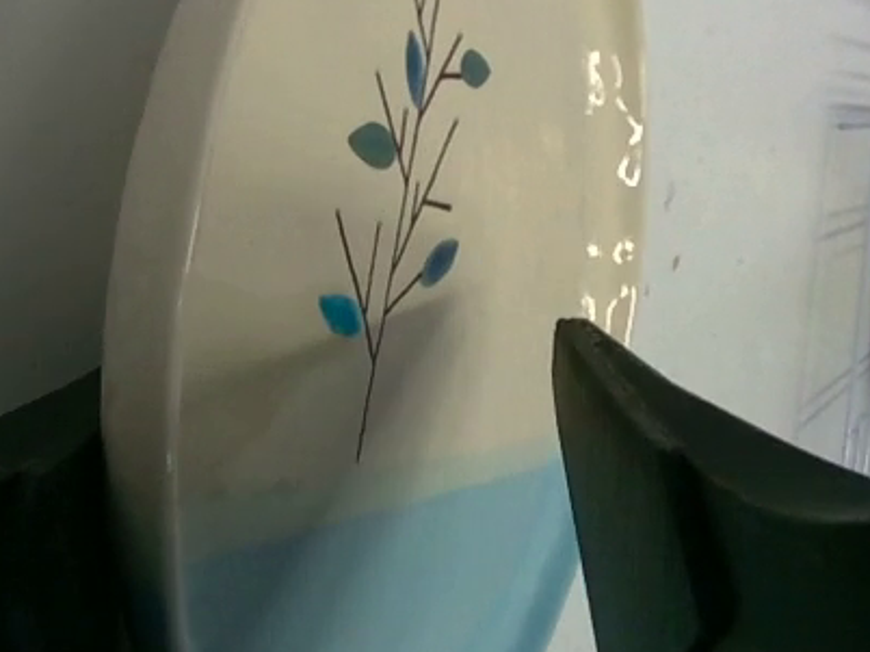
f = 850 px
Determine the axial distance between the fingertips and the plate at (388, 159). 2.2 cm or so.
